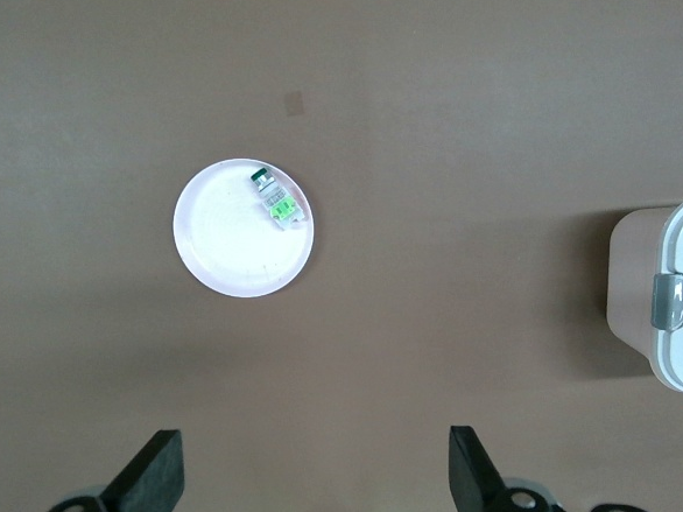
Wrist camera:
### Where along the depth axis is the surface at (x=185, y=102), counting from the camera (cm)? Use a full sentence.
In this image, the depth of the surface at (x=185, y=102) is roughly 59.1 centimetres.

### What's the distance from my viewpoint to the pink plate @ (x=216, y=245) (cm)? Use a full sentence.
The z-distance from the camera to the pink plate @ (x=216, y=245) is 62.0 centimetres.

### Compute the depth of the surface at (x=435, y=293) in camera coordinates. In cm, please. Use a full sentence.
The range from the camera to the surface at (x=435, y=293) is 64.5 centimetres.

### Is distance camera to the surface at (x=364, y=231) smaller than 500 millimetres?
Nope

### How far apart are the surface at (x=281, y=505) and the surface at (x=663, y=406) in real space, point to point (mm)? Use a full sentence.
The distance from the surface at (x=281, y=505) to the surface at (x=663, y=406) is 616 millimetres.

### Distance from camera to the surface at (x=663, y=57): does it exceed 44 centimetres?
Yep

